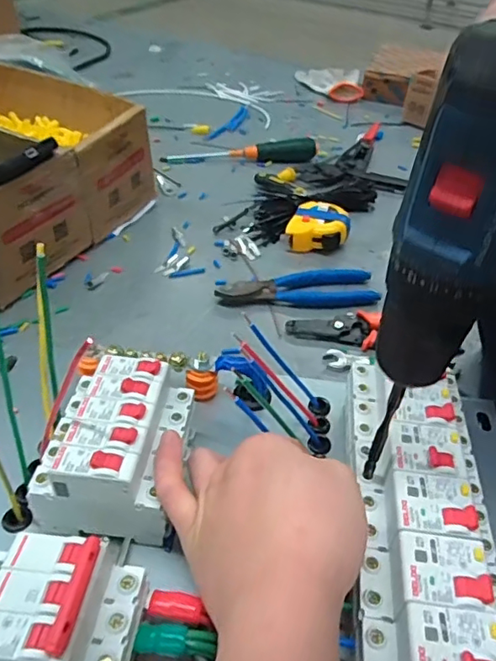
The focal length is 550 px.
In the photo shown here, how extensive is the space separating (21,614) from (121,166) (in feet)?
1.588

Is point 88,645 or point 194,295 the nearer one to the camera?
point 88,645

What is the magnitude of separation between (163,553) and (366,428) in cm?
14.9

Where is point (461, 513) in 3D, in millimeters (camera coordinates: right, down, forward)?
(113, 97, 286)

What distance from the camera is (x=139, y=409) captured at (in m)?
0.328

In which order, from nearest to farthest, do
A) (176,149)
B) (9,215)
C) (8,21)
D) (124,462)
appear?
1. (124,462)
2. (9,215)
3. (176,149)
4. (8,21)

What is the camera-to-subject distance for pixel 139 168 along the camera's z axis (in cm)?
64.8

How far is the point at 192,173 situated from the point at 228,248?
0.204 m

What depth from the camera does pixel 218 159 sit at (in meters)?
0.814

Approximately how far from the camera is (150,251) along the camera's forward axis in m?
0.620

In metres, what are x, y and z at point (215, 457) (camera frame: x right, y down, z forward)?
(-0.019, 0.078, 0.338)

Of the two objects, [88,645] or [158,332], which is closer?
[88,645]

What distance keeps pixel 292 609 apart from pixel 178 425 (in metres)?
0.169

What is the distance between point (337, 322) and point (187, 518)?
0.875ft

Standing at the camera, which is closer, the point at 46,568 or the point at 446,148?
the point at 446,148

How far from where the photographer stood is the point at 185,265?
593mm

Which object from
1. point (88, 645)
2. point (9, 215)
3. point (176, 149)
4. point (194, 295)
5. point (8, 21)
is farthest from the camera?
point (8, 21)

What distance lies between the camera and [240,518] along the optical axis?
0.256 metres

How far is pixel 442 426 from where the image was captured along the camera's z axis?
1.089 feet

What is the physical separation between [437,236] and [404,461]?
0.161 m

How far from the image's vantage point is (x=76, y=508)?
31.8 cm

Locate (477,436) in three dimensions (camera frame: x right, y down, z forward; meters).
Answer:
(0.180, 0.083, 0.422)

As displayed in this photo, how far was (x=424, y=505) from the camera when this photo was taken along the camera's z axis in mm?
292
